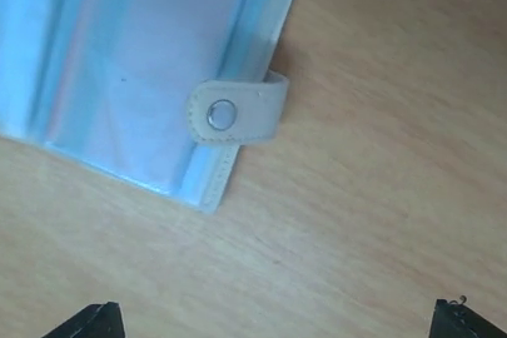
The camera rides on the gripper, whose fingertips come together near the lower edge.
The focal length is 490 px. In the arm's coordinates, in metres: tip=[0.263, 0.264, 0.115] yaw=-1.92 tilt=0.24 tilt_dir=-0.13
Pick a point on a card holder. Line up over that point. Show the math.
Card holder: at (58, 14)
Where the gripper would land: (292, 182)
Gap right in the image ≈ -0.088 m
Gap up in the image ≈ 0.066 m
Image right, in the arm's axes = (cos(yaw), sin(yaw)) = (cos(-1.92), sin(-1.92)) = (-0.342, -0.940)
Image up, in the arm's axes = (-sin(yaw), cos(yaw)) = (0.940, -0.342)
Move = gap right × image right + gap up × image up = -0.088 × (-0.342, -0.940) + 0.066 × (0.940, -0.342) = (0.092, 0.060) m
Target = tip + move = (0.263, 0.264) + (0.092, 0.060) = (0.355, 0.324) m
Length of the move = √(0.092² + 0.060²) = 0.110 m
Already lined up (within 0.02 m)? 0.110 ≥ 0.02, so no
